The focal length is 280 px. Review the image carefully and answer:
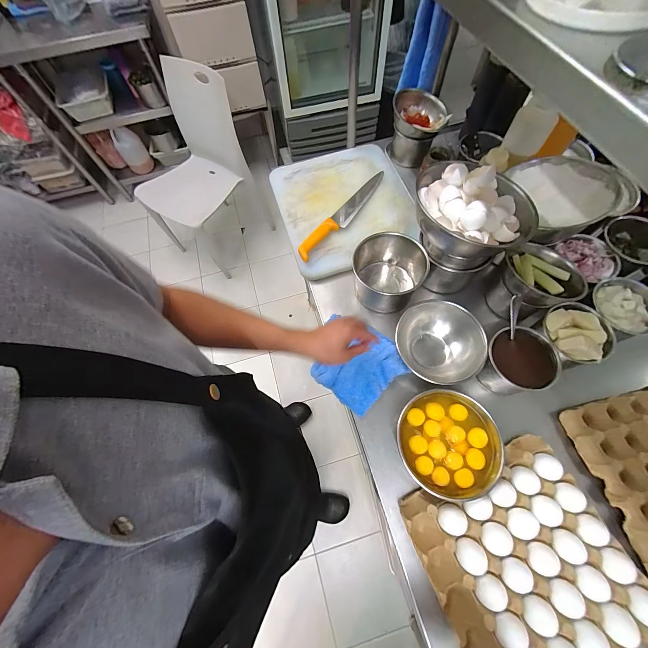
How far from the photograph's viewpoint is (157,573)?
18.1 centimetres

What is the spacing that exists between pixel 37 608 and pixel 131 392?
10.1 centimetres

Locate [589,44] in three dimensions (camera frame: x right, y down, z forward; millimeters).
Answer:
(236, -249, 252)

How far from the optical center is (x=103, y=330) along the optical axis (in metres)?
0.188

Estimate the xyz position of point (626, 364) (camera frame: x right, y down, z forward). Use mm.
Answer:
(723, 96, 685)

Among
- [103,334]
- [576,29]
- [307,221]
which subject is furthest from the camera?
[307,221]

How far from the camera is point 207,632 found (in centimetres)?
21.1

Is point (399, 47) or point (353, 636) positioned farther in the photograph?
point (399, 47)

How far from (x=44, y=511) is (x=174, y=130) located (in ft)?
7.157

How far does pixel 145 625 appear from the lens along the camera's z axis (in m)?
0.167

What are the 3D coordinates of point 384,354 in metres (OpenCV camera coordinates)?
(0.126, 0.061, 0.587)

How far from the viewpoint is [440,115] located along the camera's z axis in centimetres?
73.1

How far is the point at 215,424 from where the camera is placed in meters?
0.262

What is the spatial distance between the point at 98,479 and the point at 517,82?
3.402 ft

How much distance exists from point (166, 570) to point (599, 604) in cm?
60.3

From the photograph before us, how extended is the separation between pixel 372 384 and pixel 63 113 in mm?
2357

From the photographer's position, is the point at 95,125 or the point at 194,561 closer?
the point at 194,561

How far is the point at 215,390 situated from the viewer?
0.273 meters

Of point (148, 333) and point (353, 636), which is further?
point (353, 636)

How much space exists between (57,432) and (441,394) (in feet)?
1.691

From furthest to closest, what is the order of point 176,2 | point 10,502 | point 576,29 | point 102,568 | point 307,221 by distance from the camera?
point 176,2 > point 307,221 > point 576,29 > point 102,568 > point 10,502

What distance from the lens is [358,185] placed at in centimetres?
77.1

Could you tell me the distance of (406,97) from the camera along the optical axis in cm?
75.1
